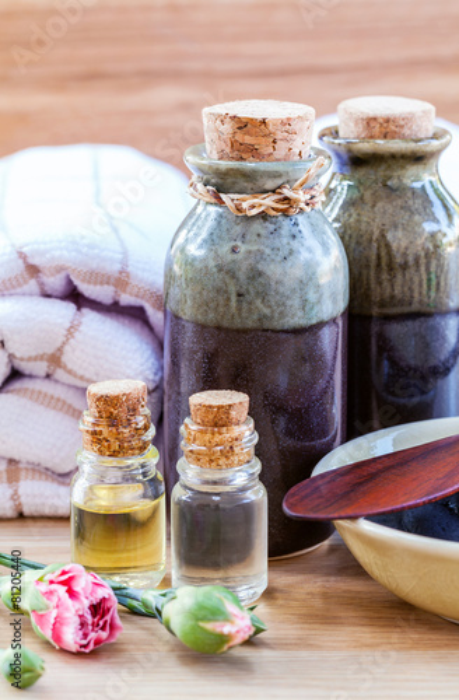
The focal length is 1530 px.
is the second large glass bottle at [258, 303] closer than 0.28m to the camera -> no
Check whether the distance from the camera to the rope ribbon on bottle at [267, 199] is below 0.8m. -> yes
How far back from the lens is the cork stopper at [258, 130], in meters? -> It's 0.466m away.
